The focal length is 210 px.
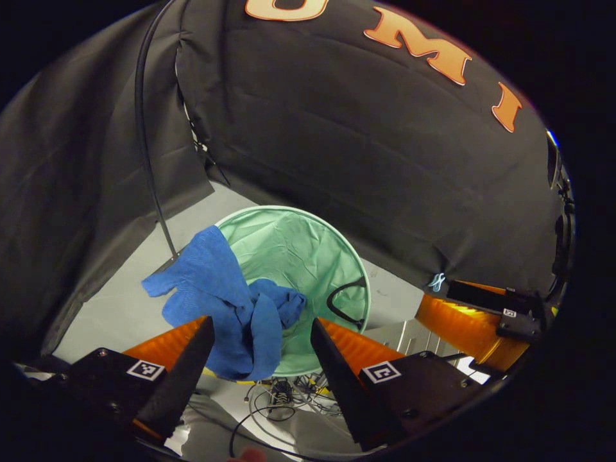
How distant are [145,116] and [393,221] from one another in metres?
1.087

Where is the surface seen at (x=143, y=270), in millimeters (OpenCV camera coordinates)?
(-661, 187, 625)

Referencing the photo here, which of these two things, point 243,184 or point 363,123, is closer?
point 363,123

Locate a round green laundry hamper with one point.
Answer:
(305,250)

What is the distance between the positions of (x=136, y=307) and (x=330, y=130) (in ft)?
3.423

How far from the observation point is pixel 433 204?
706 mm

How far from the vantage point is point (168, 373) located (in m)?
0.056

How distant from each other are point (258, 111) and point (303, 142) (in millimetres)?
208

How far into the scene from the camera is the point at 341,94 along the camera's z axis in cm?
50.4

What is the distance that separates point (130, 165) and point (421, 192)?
1.096 meters

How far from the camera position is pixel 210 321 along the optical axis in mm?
127

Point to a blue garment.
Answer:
(229, 301)

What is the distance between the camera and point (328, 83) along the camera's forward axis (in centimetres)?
48.2

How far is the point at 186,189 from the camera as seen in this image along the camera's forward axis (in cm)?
78.6

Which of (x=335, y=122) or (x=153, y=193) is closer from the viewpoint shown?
(x=153, y=193)

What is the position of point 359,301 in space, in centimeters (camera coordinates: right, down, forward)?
(11.4, 16.6, 40.4)

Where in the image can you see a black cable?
(144, 149)

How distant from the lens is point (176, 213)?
78.5 cm

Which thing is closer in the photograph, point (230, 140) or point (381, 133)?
point (381, 133)

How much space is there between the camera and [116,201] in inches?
19.90
